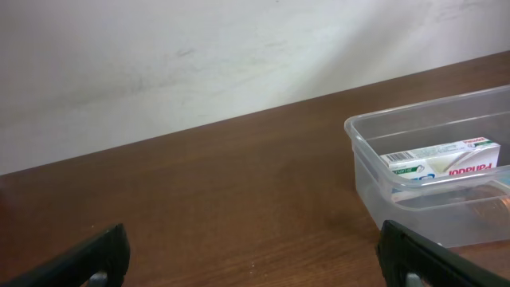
The sideways correction needed to align the end effector with the container at <457, 212> is 17.2 cm to the right.
Depth-wise, along the approach, the container at <457, 212> lies in front of the fingers by 10.0 cm.
